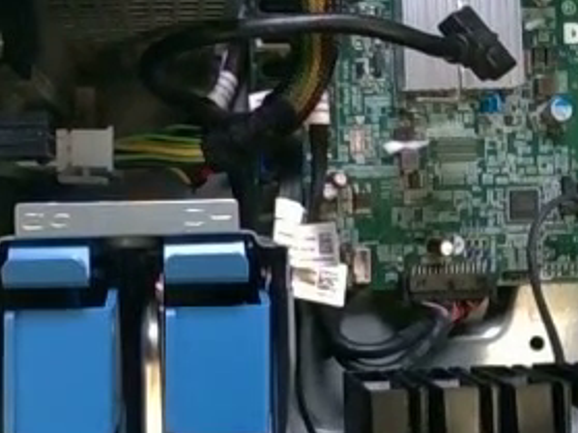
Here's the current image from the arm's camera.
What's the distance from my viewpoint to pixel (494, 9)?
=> Approximately 30.4cm
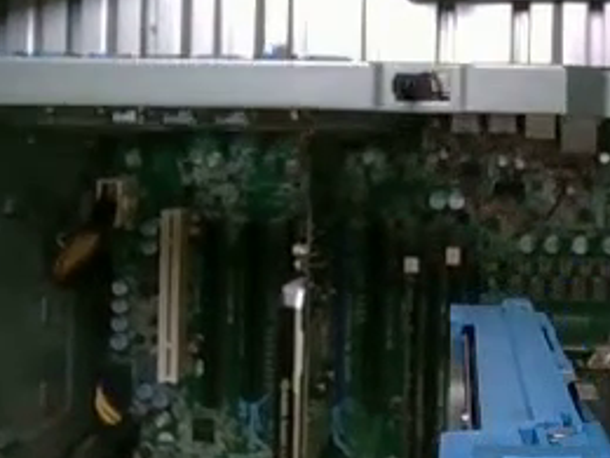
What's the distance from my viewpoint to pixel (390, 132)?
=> Approximately 46.5cm
